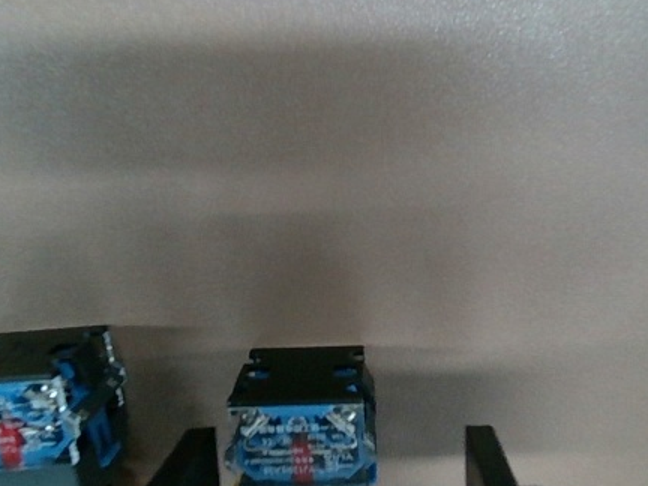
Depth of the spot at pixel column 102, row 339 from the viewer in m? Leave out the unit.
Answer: 0.167
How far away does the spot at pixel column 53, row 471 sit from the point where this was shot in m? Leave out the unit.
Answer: 0.149
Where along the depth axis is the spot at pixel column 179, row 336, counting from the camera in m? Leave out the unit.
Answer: 0.168
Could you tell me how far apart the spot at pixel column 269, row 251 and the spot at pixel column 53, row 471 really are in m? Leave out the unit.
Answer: 0.076
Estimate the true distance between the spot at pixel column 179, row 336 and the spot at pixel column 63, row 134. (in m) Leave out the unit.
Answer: 0.061
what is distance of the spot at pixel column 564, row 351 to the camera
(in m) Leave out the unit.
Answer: 0.159
